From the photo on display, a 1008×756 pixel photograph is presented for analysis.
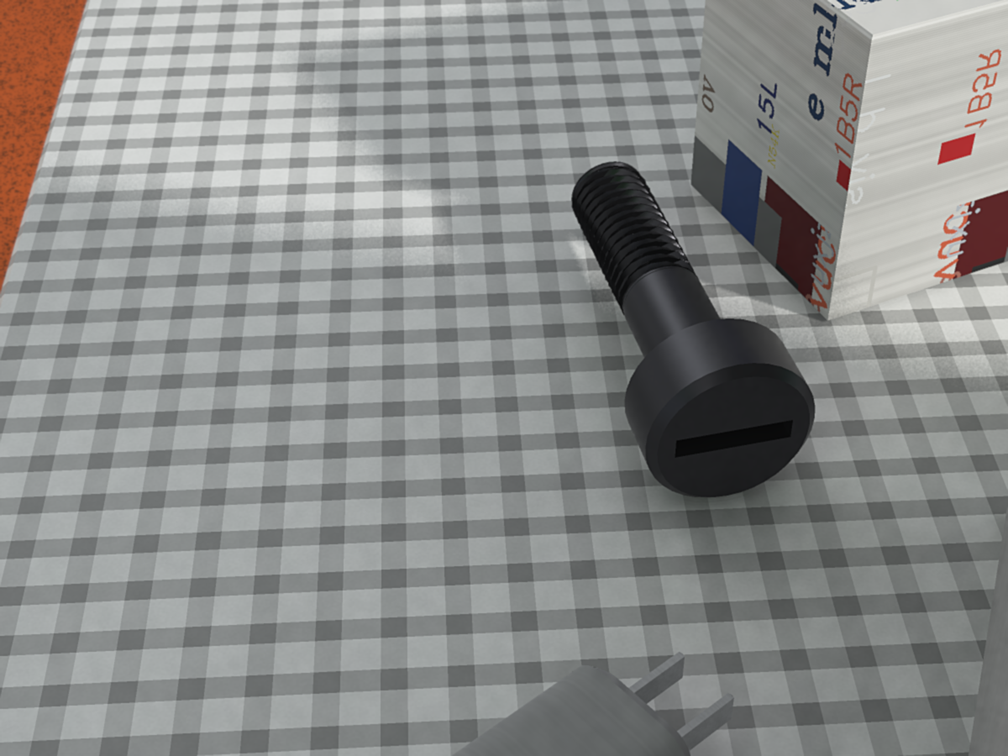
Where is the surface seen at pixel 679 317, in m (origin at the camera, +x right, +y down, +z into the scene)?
(0.039, -0.013, 0.358)

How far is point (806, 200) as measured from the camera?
1.289ft

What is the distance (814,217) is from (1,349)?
201 mm

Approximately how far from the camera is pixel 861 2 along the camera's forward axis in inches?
14.20

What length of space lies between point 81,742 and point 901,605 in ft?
0.542

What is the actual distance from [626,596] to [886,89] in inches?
5.03

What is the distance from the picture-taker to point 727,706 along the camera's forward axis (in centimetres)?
29.5

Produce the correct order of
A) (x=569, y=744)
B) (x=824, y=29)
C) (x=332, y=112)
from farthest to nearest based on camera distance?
(x=332, y=112), (x=824, y=29), (x=569, y=744)

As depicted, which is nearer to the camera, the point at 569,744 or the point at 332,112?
the point at 569,744

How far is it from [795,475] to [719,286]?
70 millimetres

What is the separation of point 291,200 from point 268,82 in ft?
0.210

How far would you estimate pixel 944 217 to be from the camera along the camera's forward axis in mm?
396

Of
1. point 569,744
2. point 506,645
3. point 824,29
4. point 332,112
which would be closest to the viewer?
point 569,744

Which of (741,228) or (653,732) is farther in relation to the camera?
(741,228)

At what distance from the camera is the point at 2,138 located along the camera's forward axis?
192.0 centimetres

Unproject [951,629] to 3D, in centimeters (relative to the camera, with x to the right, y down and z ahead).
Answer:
(9.0, 5.1, 32.7)

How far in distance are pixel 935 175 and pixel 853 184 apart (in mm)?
25

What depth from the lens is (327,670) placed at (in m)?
0.320

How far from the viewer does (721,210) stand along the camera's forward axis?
17.10 inches

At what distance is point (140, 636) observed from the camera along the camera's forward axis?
327 mm

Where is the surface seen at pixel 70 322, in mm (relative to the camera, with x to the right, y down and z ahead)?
(-108, -14, 404)

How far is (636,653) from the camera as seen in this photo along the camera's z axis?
32.3 cm

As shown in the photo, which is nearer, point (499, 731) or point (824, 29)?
point (499, 731)
